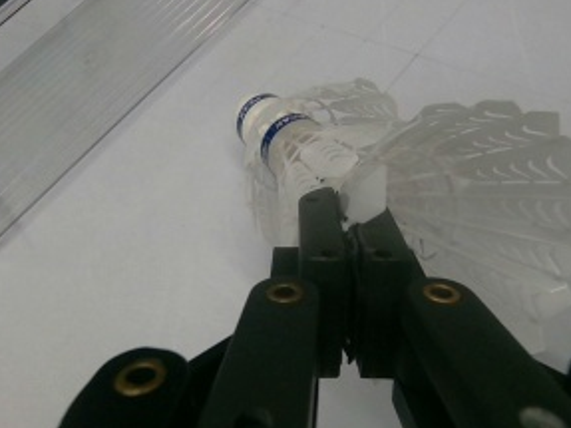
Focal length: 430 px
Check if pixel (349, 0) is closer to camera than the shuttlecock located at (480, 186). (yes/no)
No
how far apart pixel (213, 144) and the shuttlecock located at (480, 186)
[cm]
13.2 centimeters
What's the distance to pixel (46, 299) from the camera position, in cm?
20.2 centimeters
